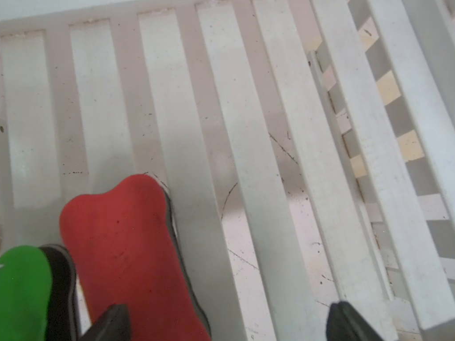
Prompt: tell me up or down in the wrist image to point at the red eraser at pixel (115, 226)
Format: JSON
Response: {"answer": "up"}

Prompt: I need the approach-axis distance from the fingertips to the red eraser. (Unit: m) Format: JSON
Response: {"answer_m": 0.020}

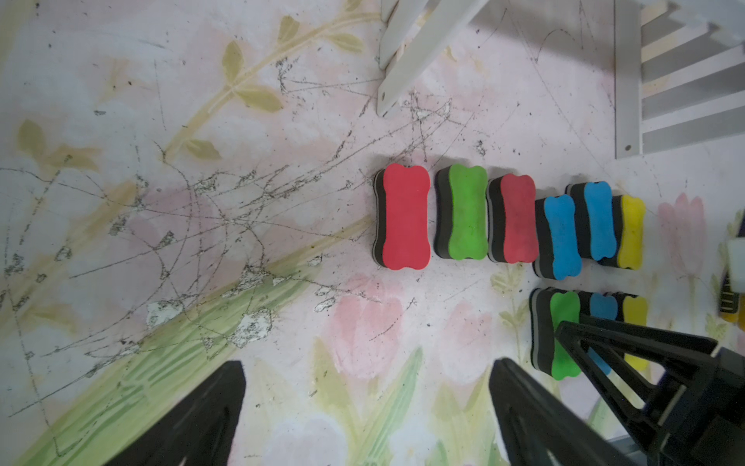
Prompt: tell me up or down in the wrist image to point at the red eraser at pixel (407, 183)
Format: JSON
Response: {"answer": "up"}

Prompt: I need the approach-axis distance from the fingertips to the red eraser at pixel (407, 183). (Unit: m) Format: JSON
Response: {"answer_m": 0.121}

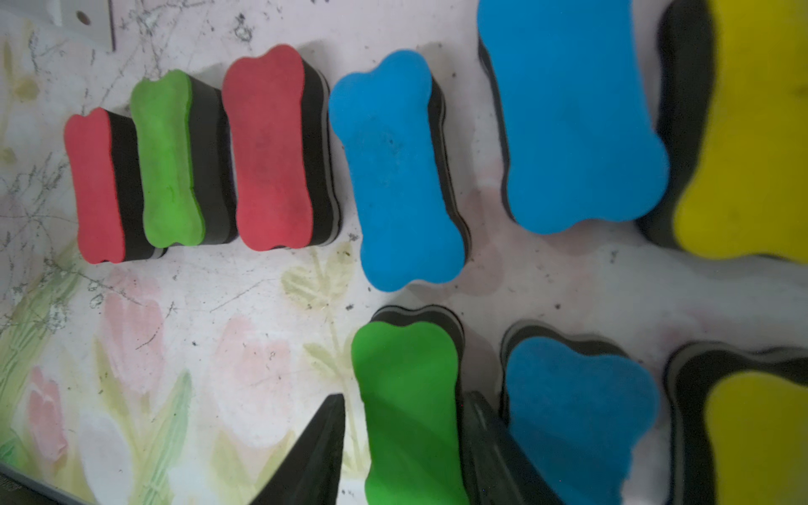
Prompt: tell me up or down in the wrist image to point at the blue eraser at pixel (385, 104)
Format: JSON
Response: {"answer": "up"}

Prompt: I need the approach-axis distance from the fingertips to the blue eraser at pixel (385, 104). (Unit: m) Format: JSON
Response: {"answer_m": 0.040}

